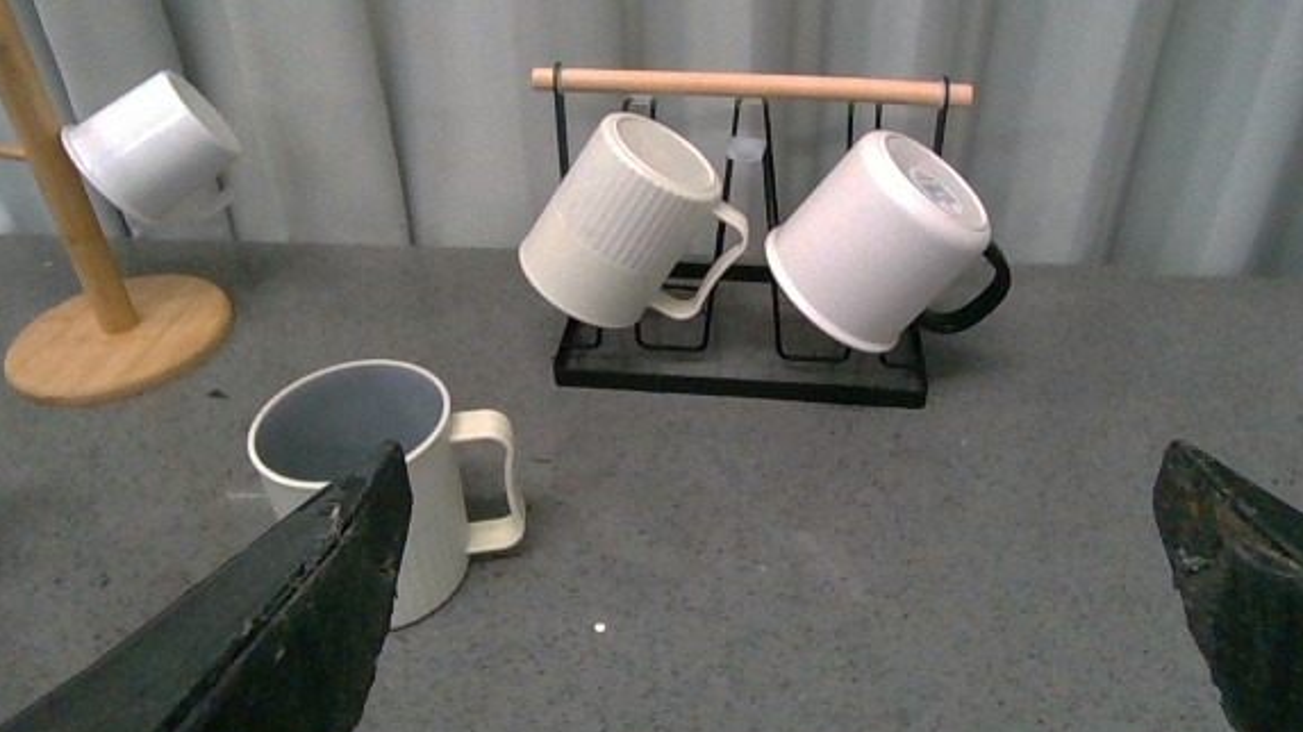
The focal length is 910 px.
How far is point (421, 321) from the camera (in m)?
0.620
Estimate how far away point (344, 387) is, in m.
0.420
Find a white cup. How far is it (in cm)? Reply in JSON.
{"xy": [155, 148], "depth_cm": 52.5}
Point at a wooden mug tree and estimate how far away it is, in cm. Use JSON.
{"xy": [121, 339], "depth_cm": 58.6}
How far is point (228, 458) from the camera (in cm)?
50.8
